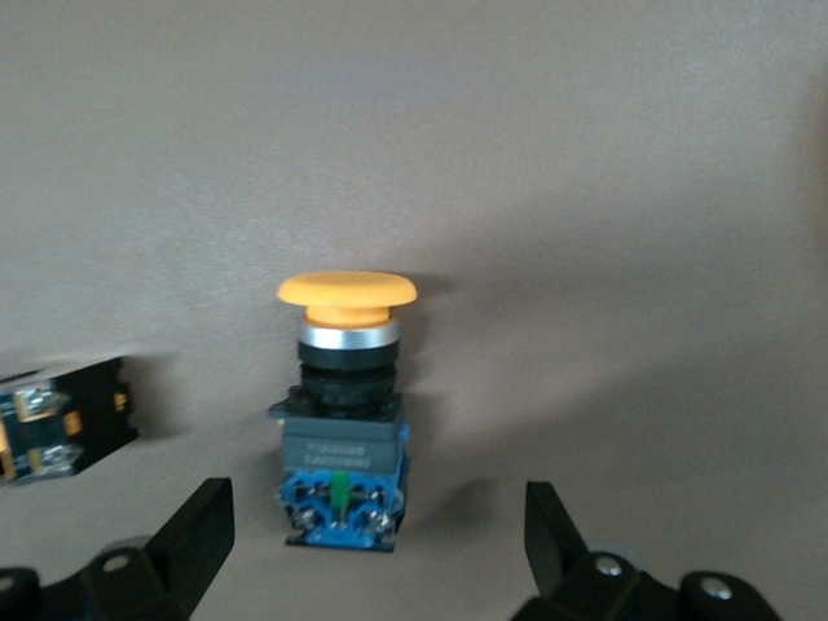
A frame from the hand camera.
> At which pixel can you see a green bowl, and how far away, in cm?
no green bowl visible
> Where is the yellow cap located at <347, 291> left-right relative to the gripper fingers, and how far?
0.8cm left
